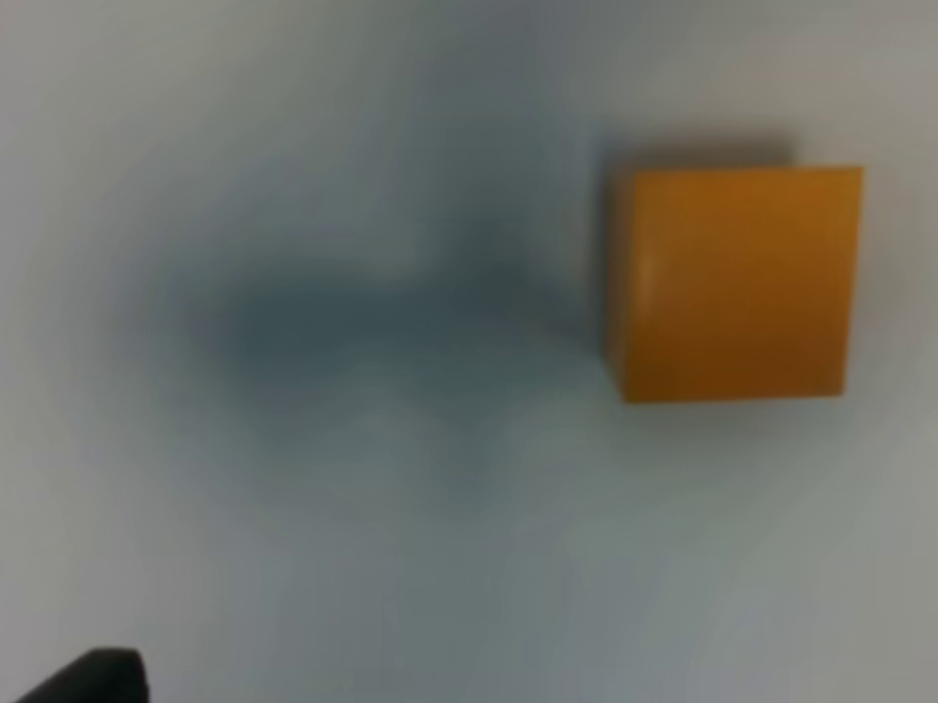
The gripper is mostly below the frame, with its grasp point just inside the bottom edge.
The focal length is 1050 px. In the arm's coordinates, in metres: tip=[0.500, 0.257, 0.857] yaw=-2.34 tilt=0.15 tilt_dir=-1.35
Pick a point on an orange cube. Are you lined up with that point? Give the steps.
Orange cube: pixel (735, 260)
Going straight down, the gripper lands at: (499, 403)
Error right in the picture ≈ 0.044 m
Error up in the picture ≈ 0.037 m
Picture right, in the arm's axes = (cos(yaw), sin(yaw)) = (cos(-2.34), sin(-2.34)) = (-0.696, -0.718)
Picture up, in the arm's axes = (-sin(yaw), cos(yaw)) = (0.718, -0.696)
Move = error right × picture right + error up × picture up = 0.044 × (-0.696, -0.718) + 0.037 × (0.718, -0.696) = (-0.004, -0.057) m
New position = tip + move = (0.500, 0.257) + (-0.004, -0.057) = (0.496, 0.200) m
Distance to move = √((-0.004)² + (-0.057)²) = 0.057 m
Lined up (within 0.02 m)? 0.057 ≥ 0.02, so no
